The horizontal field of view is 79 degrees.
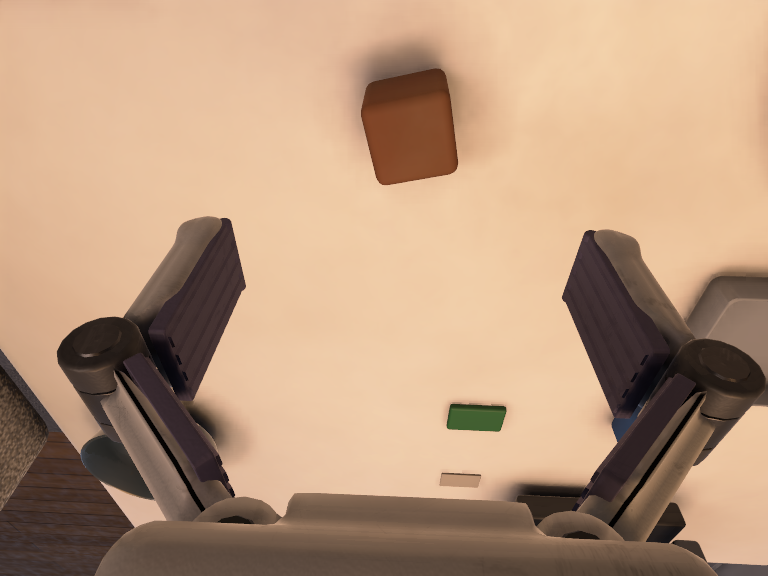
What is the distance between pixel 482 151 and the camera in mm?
318

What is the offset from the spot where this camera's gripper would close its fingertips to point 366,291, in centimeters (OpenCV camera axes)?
(-2.1, 1.2, 26.7)

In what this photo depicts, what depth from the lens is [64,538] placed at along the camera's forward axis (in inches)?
105.31

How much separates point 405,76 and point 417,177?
0.06m

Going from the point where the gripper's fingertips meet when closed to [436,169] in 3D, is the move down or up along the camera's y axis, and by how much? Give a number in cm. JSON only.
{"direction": "up", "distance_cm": 6.1}

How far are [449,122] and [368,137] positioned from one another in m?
0.05

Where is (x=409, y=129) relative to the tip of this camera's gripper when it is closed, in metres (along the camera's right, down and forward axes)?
(0.008, -0.079, 0.124)

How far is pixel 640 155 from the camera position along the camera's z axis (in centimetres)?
31.5

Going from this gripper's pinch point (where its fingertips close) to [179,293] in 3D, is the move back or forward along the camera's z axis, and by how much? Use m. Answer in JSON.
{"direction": "back", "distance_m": 0.031}

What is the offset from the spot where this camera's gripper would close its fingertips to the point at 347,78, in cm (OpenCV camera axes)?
(-2.9, -12.1, 15.5)

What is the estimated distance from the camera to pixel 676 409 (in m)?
0.08

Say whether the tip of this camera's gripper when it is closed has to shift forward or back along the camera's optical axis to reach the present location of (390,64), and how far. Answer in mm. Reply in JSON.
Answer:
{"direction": "forward", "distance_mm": 149}

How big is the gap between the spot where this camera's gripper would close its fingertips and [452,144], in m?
0.15

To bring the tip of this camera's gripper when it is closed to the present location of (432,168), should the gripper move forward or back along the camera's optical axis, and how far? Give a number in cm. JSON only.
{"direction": "forward", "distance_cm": 13.8}

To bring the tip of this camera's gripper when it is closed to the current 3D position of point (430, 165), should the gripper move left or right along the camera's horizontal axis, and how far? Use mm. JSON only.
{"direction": "right", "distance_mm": 21}

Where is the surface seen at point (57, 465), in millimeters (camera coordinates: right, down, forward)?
(-1485, 807, 2131)

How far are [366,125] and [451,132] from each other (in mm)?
48

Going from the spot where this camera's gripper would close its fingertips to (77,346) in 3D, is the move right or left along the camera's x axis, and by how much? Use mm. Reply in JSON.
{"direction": "left", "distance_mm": 65}

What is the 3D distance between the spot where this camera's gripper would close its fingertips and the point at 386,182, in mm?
155

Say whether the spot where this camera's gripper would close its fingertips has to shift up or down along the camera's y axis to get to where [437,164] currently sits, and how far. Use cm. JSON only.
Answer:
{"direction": "up", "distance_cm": 6.3}
